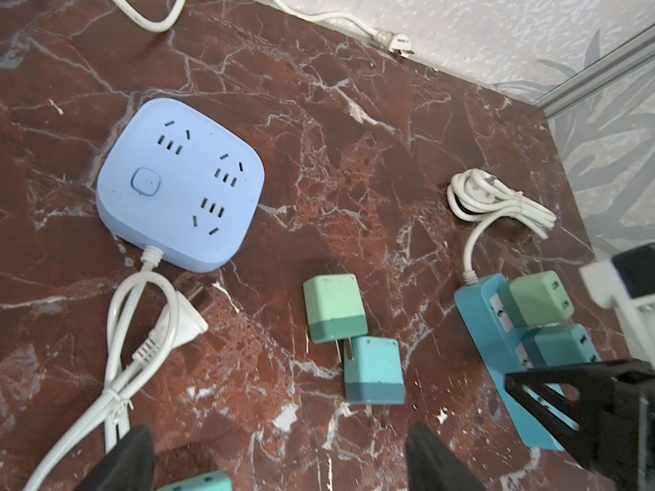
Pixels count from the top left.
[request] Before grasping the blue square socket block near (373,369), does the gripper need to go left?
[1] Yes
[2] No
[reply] 2
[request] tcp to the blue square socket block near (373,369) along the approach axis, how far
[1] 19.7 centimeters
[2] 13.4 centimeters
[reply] 2
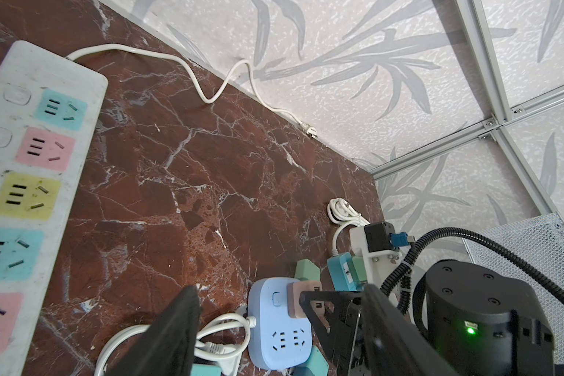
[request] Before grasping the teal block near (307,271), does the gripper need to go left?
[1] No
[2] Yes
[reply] 1
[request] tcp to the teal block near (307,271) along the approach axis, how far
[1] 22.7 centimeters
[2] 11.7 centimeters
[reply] 1
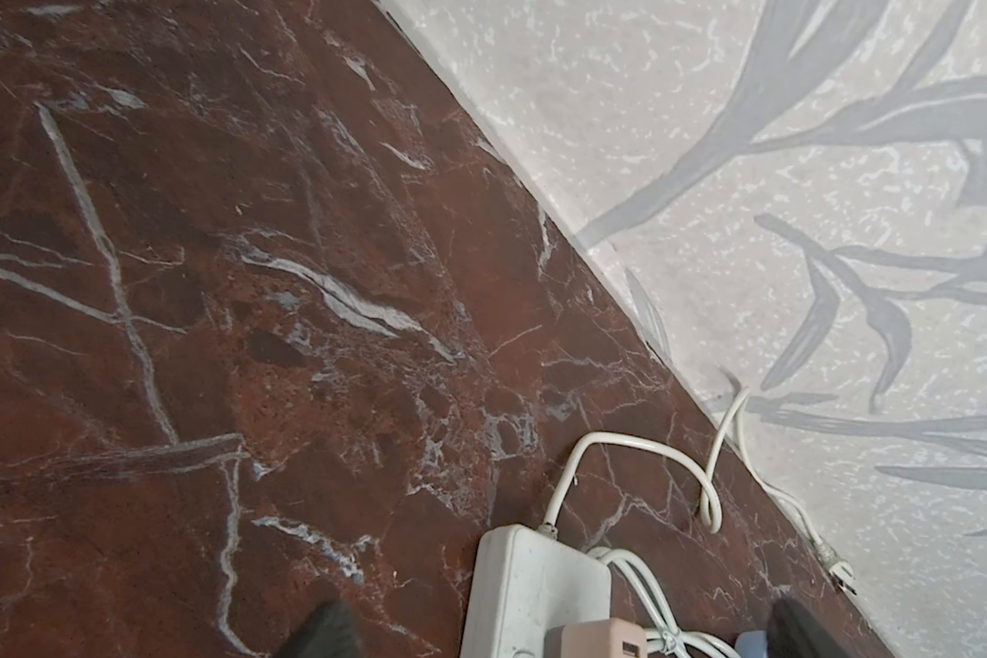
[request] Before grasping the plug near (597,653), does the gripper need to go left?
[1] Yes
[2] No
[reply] 2
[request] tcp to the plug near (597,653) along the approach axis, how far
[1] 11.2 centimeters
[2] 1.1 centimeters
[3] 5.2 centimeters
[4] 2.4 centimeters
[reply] 1
